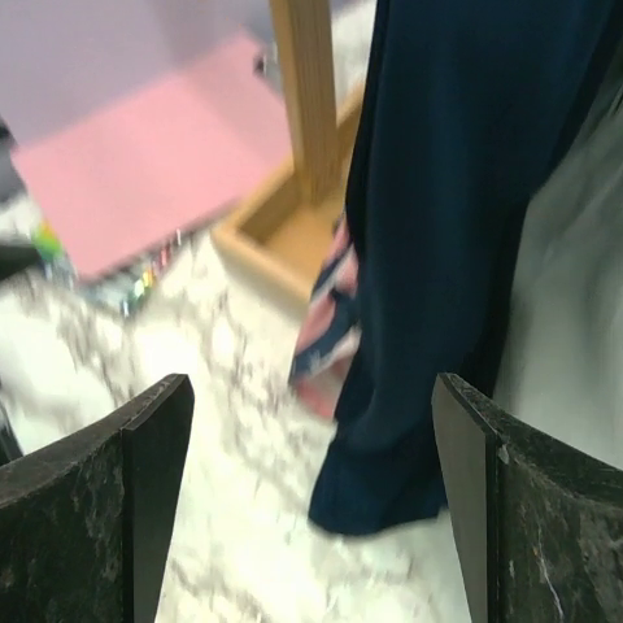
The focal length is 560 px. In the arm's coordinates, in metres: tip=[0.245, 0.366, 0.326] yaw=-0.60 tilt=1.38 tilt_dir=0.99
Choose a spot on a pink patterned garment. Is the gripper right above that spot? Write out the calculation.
Pink patterned garment: at (326, 347)
Spot straight below the gripper: (367, 541)
Error right in the image ≈ -0.023 m
Error up in the image ≈ 0.127 m
Image right, in the arm's axes = (cos(yaw), sin(yaw)) = (cos(-0.60), sin(-0.60)) = (0.825, -0.565)
Image up, in the arm's axes = (-sin(yaw), cos(yaw)) = (0.565, 0.825)
Move = error right × image right + error up × image up = -0.023 × (0.825, -0.565) + 0.127 × (0.565, 0.825) = (0.053, 0.118) m
Goal = tip + move = (0.245, 0.366) + (0.053, 0.118) = (0.298, 0.484) m
Distance to move = √(0.053² + 0.118²) = 0.129 m
Lined up (within 0.02 m)? 0.129 ≥ 0.02, so no
